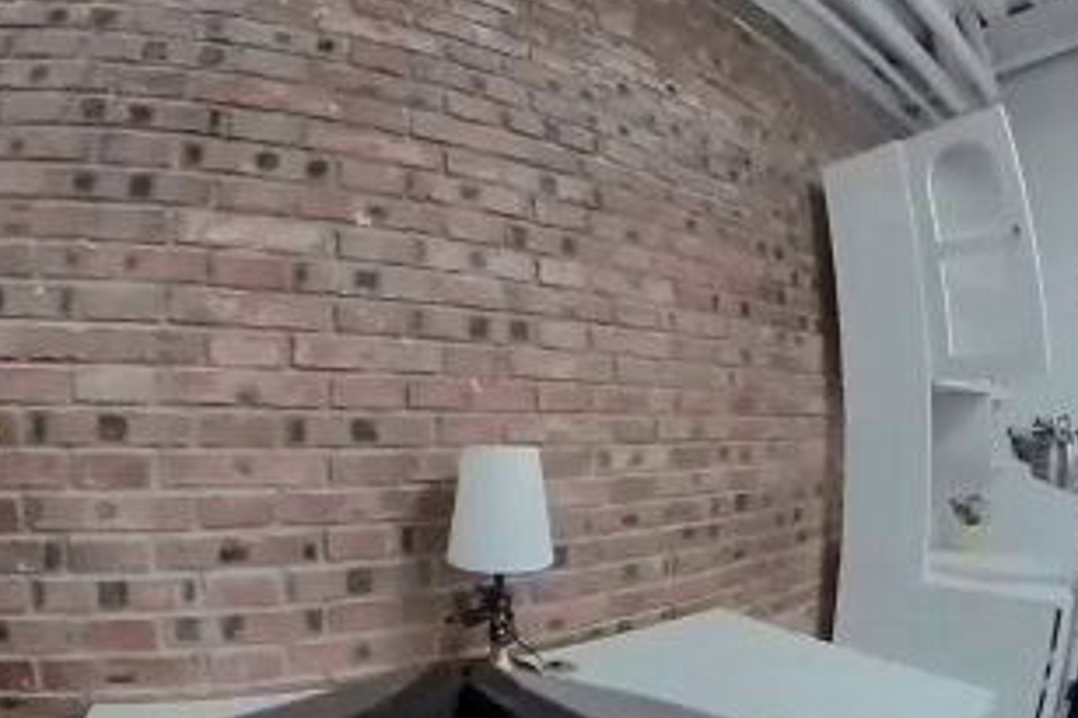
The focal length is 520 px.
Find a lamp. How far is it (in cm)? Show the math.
Position in the image: (502, 520)
Endpoints: (449, 555), (551, 555)
Size in pixels = 551 − 449 = 102 px
True size ≈ 14.4 cm
Distance = focal length × true size / size in pixels = 520 × 14.4 / 102 = 73.4 cm
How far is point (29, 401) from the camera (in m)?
0.60
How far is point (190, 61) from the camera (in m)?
0.69
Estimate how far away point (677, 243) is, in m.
1.10
